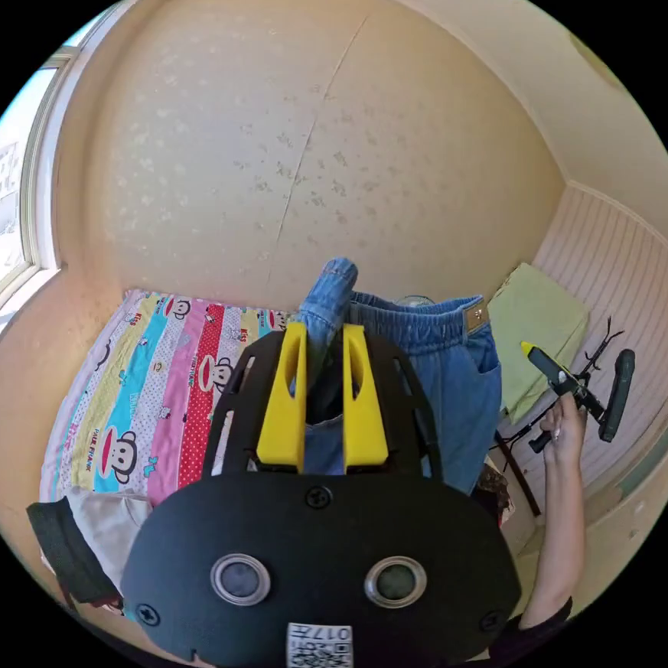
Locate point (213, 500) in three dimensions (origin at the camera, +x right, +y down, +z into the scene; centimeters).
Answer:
(-3.2, 4.5, 4.2)

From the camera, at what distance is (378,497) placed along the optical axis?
0.155 ft

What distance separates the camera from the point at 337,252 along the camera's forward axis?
1.320m

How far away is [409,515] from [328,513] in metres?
0.021

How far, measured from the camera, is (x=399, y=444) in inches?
2.61

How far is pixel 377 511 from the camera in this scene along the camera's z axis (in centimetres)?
4.4

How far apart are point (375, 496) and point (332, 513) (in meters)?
0.012

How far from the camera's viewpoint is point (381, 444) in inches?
2.62

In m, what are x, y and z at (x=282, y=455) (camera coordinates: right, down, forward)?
(-0.016, 0.039, 0.062)

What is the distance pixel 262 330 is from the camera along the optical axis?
1145 mm

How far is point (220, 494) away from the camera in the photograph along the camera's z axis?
44mm

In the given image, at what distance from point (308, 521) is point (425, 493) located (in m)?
0.032

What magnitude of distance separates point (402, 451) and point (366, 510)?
2.5 cm

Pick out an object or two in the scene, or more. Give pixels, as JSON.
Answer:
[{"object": "striped cartoon-print bed", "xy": [156, 392]}]

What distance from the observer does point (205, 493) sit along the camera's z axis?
0.043 metres
